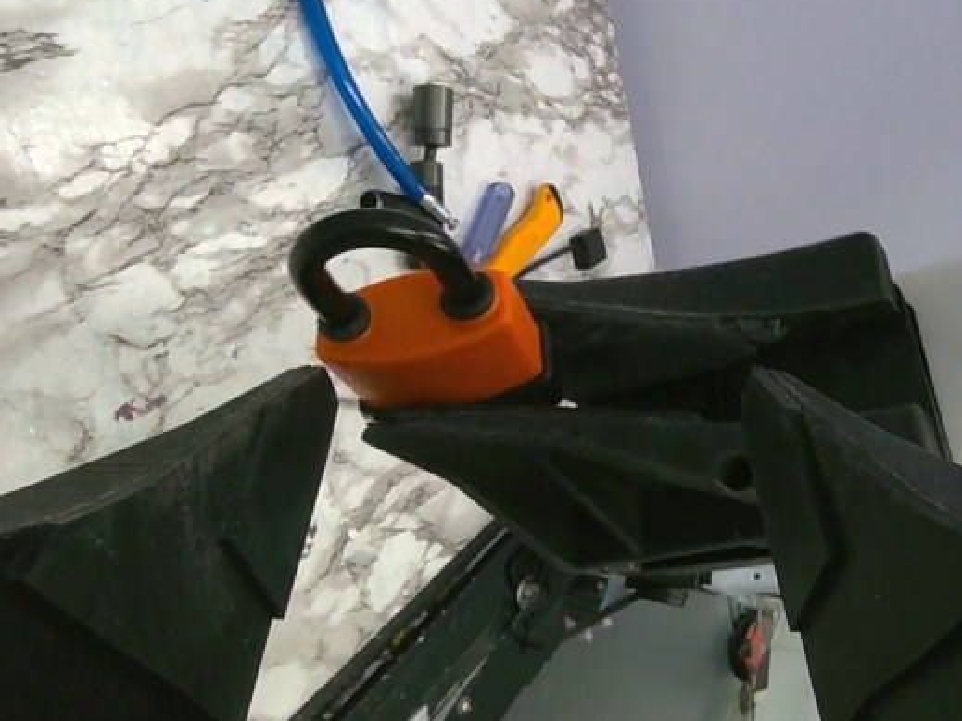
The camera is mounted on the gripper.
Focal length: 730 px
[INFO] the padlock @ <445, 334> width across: 0.04 m.
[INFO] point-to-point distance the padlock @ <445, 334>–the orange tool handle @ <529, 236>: 0.47 m.
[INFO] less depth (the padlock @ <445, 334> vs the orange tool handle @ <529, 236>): The padlock.
